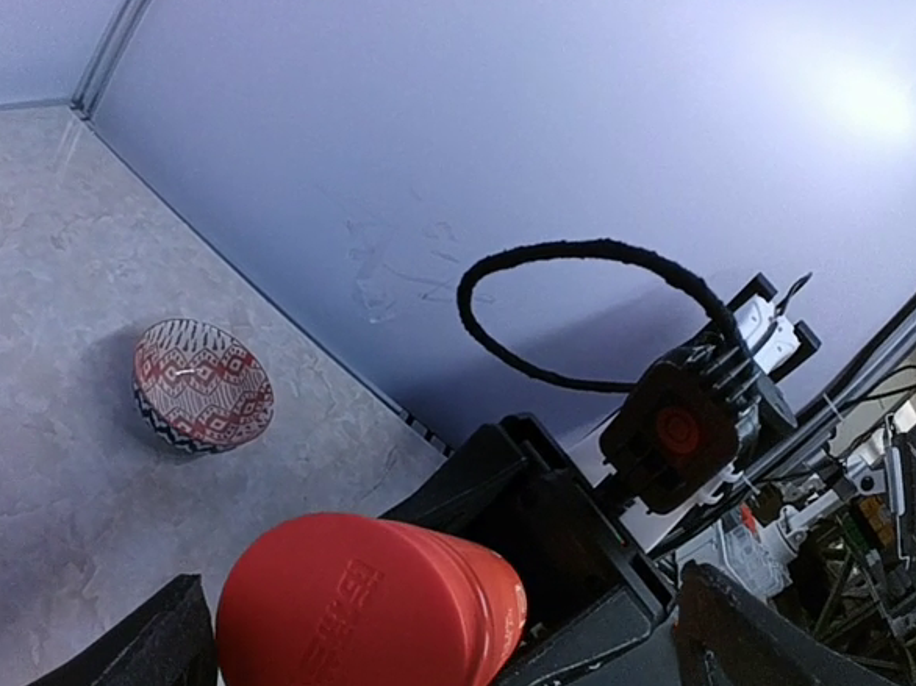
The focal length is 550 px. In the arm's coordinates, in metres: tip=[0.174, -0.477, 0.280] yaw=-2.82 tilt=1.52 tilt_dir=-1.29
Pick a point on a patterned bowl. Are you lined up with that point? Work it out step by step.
Patterned bowl: pixel (202, 386)
Where the gripper would land if lowered vertically: (444, 607)
Offset right in the picture ≈ -0.054 m
Offset up in the picture ≈ 0.296 m
Picture right, in the arm's axes = (cos(yaw), sin(yaw)) = (cos(-2.82), sin(-2.82)) = (-0.949, -0.316)
Picture up, in the arm's axes = (-sin(yaw), cos(yaw)) = (0.316, -0.949)
Move = offset right · picture right + offset up · picture up = -0.054 · (-0.949, -0.316) + 0.296 · (0.316, -0.949) = (0.145, -0.264) m
Goal = tip + move = (0.174, -0.477) + (0.145, -0.264) = (0.319, -0.741) m
Distance to move = √(0.145² + (-0.264)²) = 0.301 m
Lined up (within 0.02 m)? 0.301 ≥ 0.02, so no
